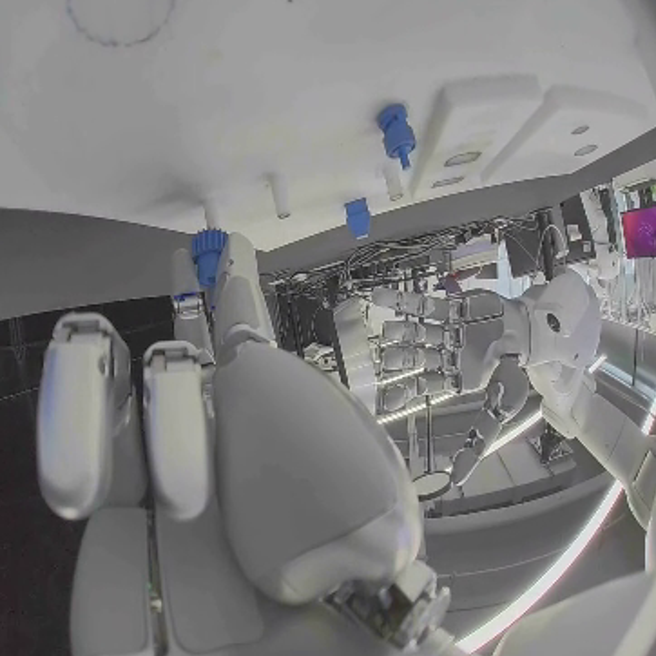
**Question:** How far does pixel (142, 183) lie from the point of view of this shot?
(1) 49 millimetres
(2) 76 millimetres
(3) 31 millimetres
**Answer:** (2) 76 millimetres

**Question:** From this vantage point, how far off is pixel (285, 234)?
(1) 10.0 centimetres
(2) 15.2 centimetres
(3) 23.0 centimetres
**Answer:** (3) 23.0 centimetres

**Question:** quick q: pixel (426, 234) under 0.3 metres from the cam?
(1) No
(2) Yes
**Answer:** (1) No

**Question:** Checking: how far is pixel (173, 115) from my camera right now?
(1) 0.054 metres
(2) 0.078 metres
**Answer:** (1) 0.054 metres

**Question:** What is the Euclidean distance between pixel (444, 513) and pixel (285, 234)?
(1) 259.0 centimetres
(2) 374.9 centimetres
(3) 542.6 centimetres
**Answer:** (2) 374.9 centimetres

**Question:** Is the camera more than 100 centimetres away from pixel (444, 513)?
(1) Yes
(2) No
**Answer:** (1) Yes

